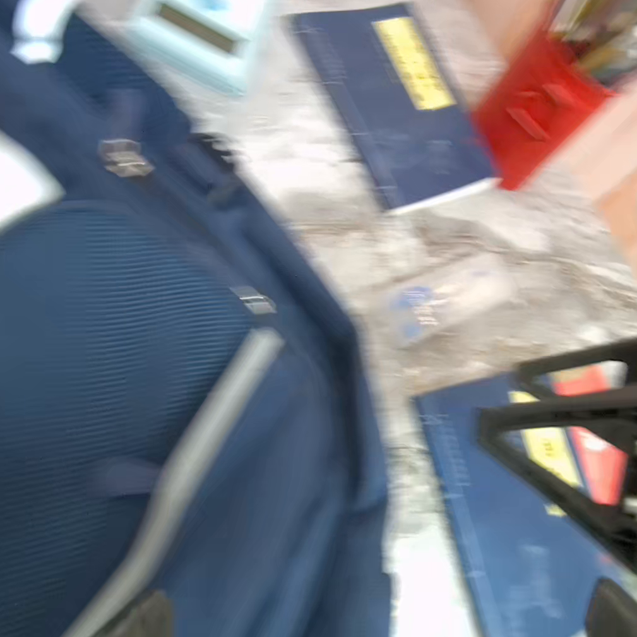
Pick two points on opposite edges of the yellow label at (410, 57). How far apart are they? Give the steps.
Actual size ≈ 9.5 cm
Edges: (390, 19), (437, 109)
Apparent size = √((437 - 390)² + (109 - 19)²) = 102 px
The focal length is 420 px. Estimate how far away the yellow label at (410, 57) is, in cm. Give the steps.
Depth = focal length × actual size / apparent size = 420 × 9.5 / 102 = 39.1 cm
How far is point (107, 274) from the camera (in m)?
0.18
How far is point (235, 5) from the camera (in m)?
0.33
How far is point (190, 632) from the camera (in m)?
0.16
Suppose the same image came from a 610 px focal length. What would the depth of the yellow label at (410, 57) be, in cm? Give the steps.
Depth = focal length × actual size / apparent size = 610 × 9.5 / 102 = 56.8 cm
